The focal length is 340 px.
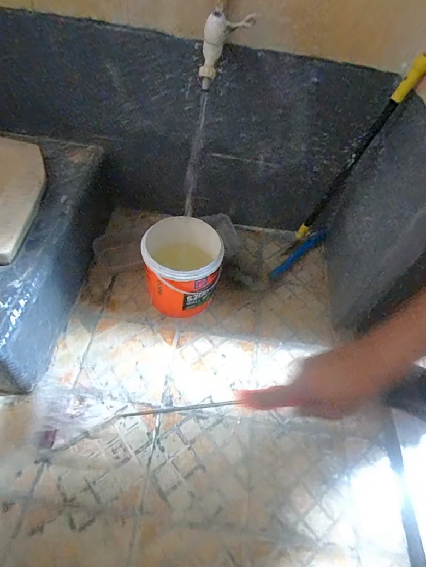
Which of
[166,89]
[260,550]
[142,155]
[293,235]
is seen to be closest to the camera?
[260,550]

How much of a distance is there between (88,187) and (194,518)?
2.619ft

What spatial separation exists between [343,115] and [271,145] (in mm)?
189

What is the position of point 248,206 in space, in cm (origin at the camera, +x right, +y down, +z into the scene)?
(11.1, -24.0, 106.0)

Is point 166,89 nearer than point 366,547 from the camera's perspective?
No

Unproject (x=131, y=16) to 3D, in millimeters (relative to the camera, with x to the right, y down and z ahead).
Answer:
(-152, -502, 642)

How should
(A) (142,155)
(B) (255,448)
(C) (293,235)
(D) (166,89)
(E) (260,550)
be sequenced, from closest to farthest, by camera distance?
(E) (260,550), (B) (255,448), (D) (166,89), (A) (142,155), (C) (293,235)

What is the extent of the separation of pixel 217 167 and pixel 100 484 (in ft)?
2.667

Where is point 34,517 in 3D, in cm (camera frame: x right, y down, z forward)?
(-31.8, 41.7, 59.8)

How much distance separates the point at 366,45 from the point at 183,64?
16.15 inches

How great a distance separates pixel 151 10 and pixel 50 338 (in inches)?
27.30

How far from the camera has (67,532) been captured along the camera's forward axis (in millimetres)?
590

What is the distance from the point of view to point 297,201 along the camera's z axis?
104.7 cm

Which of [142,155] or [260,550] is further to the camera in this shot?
[142,155]

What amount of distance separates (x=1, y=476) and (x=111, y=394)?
23.9 centimetres

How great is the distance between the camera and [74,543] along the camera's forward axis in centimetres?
58.1

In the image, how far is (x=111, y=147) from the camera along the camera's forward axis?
0.987 meters

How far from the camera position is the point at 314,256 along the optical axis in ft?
3.441

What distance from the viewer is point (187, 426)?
715 mm

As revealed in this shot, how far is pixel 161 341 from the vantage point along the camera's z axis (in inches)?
32.85

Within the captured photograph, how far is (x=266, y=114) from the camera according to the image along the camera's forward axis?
0.868 meters

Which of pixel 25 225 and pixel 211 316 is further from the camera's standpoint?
pixel 211 316

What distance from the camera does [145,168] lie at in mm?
1009
